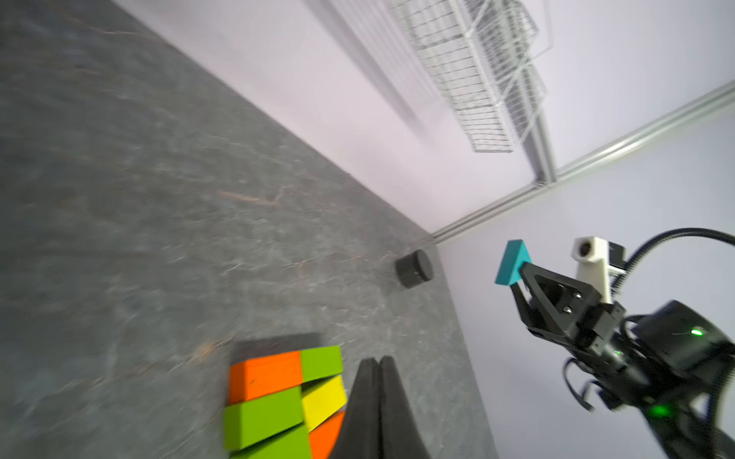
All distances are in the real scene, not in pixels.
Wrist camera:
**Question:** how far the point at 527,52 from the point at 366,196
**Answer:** 15.1 inches

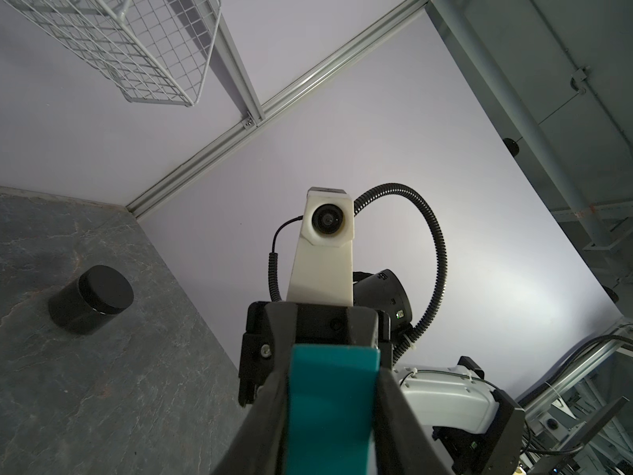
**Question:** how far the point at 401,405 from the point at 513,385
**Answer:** 34.2 inches

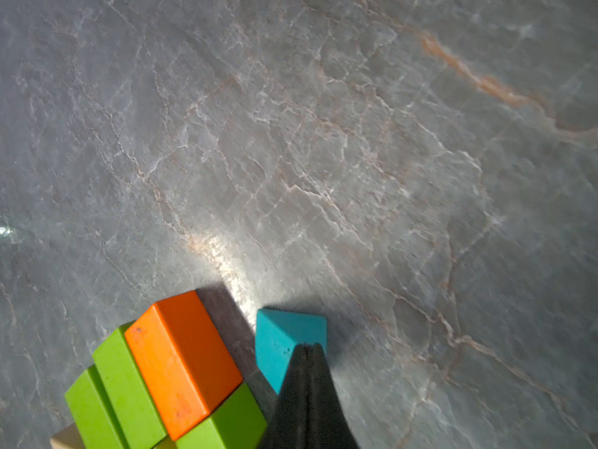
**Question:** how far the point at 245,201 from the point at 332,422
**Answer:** 4.5 inches

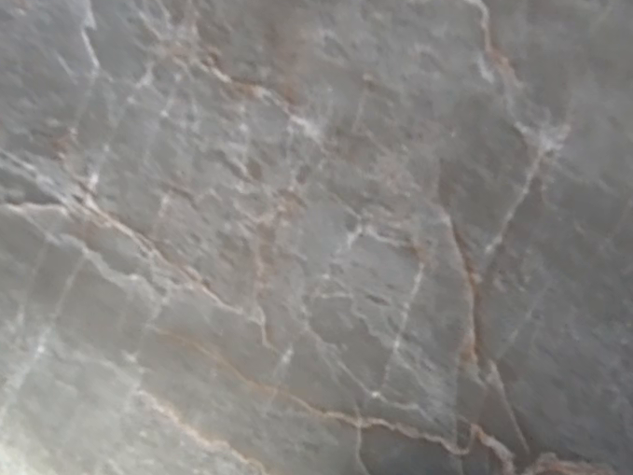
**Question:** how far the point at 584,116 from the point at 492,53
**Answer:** 0.7 inches

